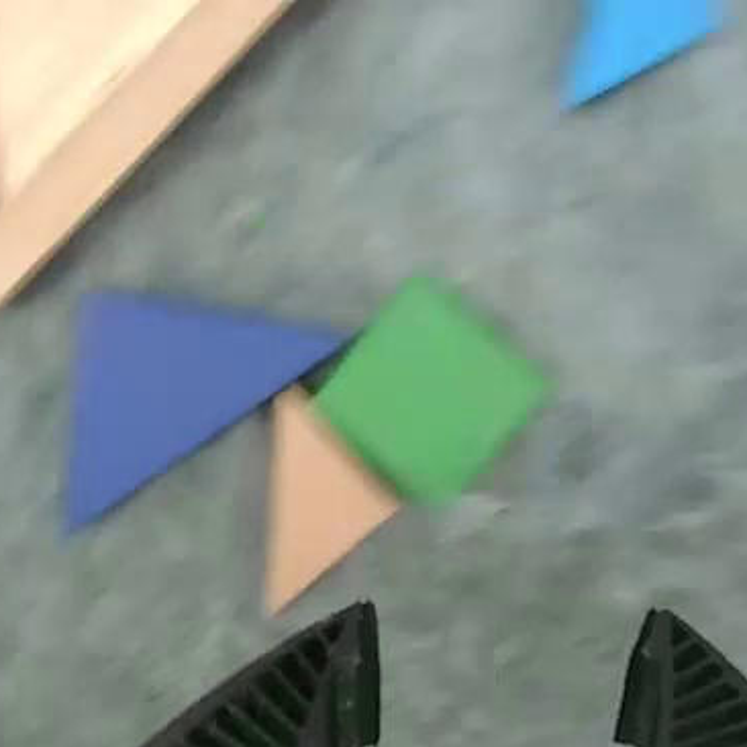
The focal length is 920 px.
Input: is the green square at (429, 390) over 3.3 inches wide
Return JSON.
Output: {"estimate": false}
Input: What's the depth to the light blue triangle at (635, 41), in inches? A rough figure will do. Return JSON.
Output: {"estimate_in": 7}
